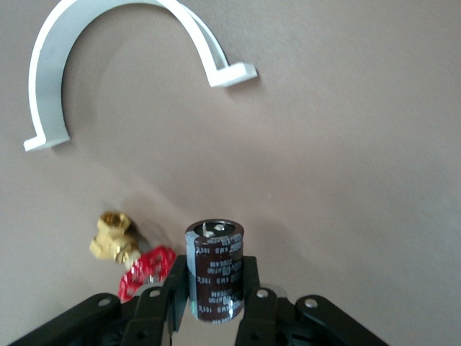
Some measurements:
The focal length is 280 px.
gripper aperture needed for the dark maroon capacitor at (213,277)?
around 1.1 inches
The length of the dark maroon capacitor at (213,277) is what?
around 2.1 inches
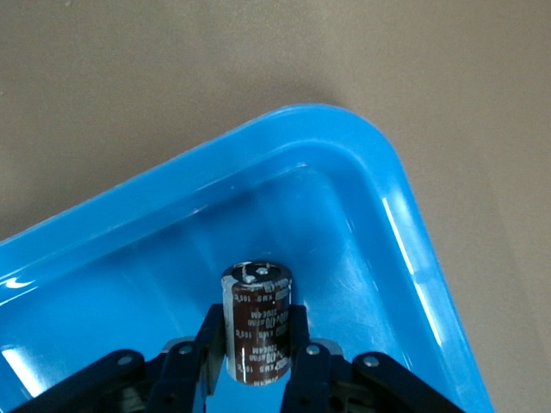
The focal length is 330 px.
gripper aperture needed for the dark brown capacitor at (257,320)?
around 1.1 inches
The length of the dark brown capacitor at (257,320) is what?
around 2.0 inches
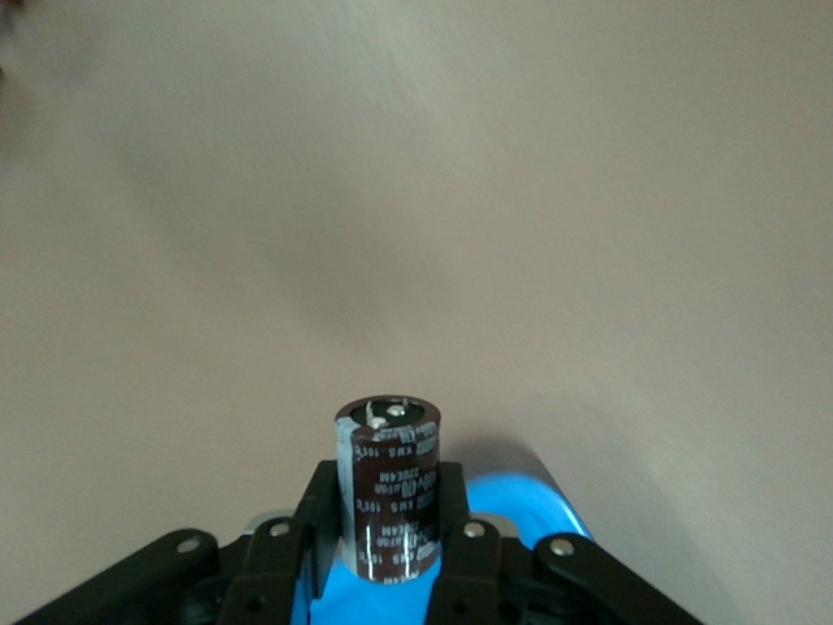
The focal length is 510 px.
gripper aperture needed for the dark cylindrical capacitor at (391,488)?
around 1.1 inches
The length of the dark cylindrical capacitor at (391,488) is what?
around 2.1 inches
